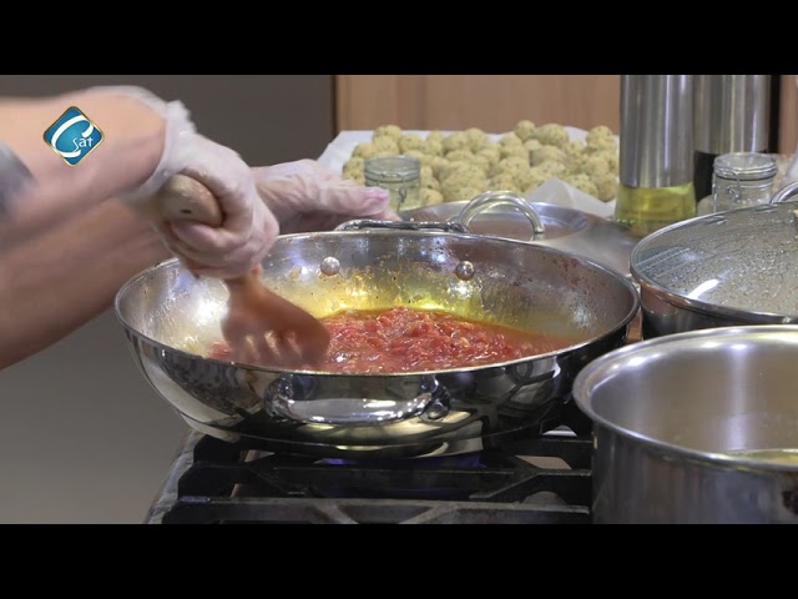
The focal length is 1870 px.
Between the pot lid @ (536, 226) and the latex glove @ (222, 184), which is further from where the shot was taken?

the pot lid

